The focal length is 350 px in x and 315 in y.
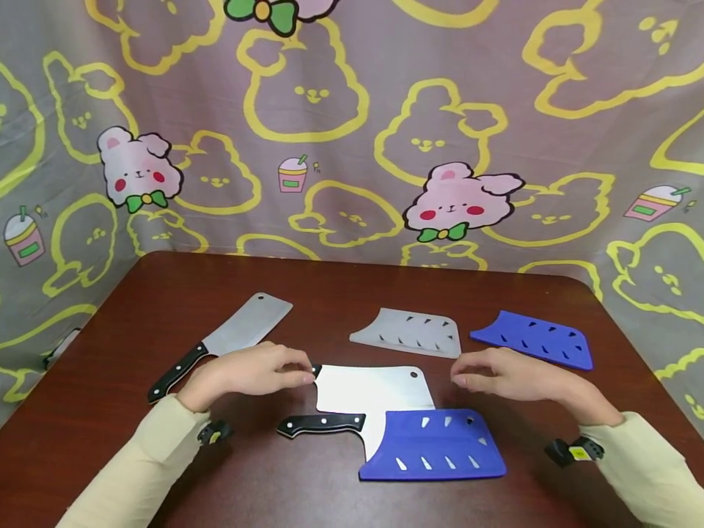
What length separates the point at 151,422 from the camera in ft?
1.129

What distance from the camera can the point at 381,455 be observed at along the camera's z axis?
47.2cm

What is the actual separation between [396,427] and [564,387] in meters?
0.223

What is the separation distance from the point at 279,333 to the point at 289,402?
14.3 cm

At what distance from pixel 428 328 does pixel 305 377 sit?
0.958 ft

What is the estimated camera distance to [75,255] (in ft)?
1.672

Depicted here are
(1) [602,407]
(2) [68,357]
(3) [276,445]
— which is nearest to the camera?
(1) [602,407]

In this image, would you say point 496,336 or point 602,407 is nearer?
point 602,407

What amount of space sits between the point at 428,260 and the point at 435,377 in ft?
0.960

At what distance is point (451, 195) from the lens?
662 mm

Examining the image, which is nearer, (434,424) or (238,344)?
(434,424)

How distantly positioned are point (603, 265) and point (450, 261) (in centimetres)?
28.6

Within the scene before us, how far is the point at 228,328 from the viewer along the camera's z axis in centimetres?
61.1

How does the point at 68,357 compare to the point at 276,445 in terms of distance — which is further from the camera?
the point at 68,357

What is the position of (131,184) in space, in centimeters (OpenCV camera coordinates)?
(-45.2, -18.1, 66.5)

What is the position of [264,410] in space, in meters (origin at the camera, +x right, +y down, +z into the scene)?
(-0.131, 0.243, 0.504)

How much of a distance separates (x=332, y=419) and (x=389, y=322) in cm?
22.9

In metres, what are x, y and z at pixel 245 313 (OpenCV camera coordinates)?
(-0.203, 0.105, 0.643)

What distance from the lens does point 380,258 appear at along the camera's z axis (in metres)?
0.785

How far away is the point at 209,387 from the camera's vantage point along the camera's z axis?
1.196 feet

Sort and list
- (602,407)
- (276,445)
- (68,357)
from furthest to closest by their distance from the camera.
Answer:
(68,357)
(276,445)
(602,407)

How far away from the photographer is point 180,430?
1.113 feet

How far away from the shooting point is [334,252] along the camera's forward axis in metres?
0.782
